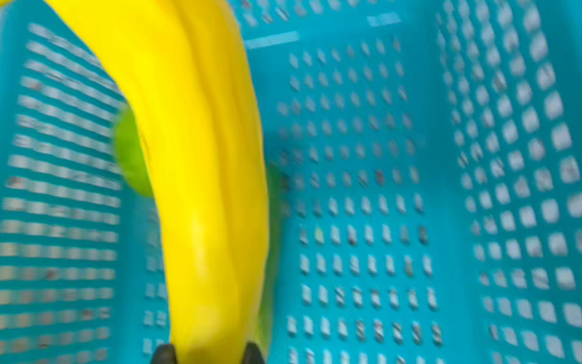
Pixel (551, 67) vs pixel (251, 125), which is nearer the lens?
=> pixel (251, 125)
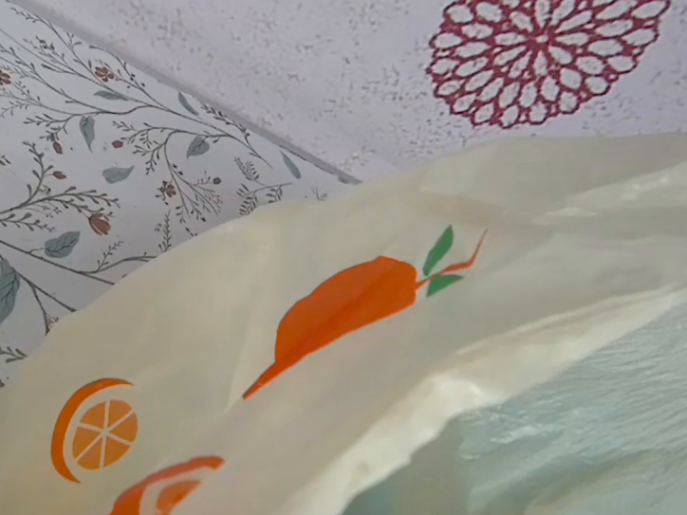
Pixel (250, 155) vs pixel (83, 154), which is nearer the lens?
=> pixel (83, 154)
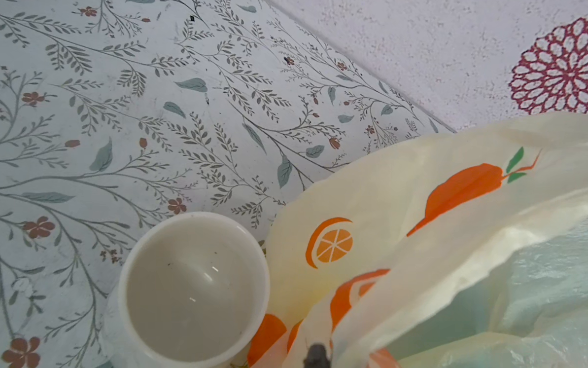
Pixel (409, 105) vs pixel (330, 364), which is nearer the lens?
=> pixel (330, 364)
